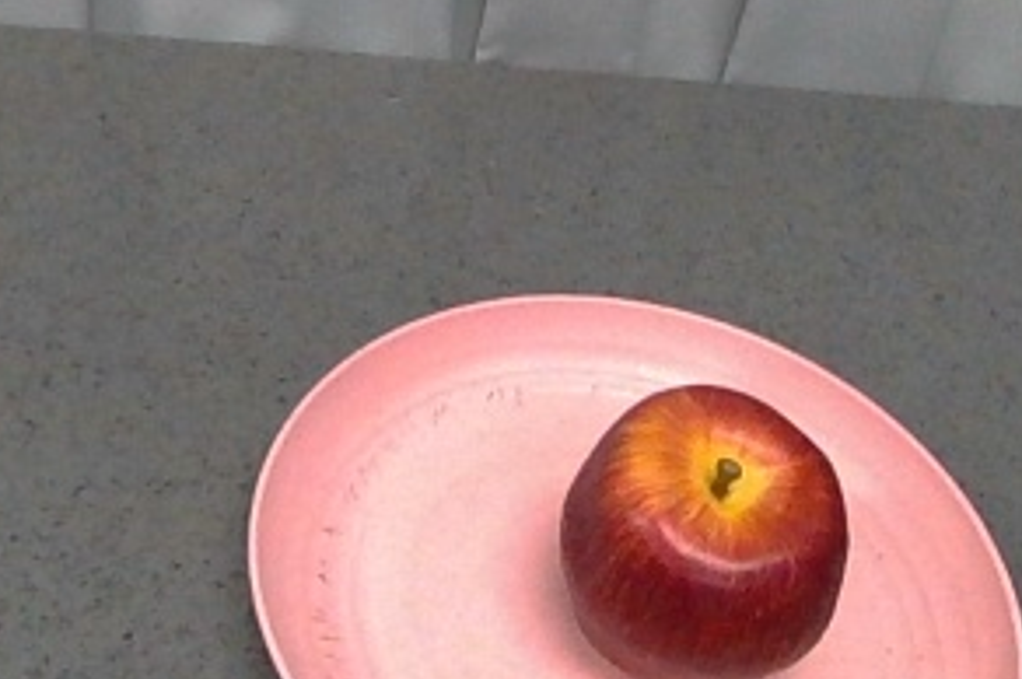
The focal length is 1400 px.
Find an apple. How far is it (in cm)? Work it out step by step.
Pixel: (701, 533)
Endpoints: (624, 666), (787, 422)
Size in pixels = sqrt((787 - 624)^2 + (666 - 422)^2) = 293 px
Actual size: about 8.1 cm
Depth = focal length * actual size / size in pixels = 1400 * 8.1 / 293 = 38.7 cm
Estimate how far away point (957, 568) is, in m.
0.42
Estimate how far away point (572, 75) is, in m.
0.72
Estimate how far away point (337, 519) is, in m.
0.45
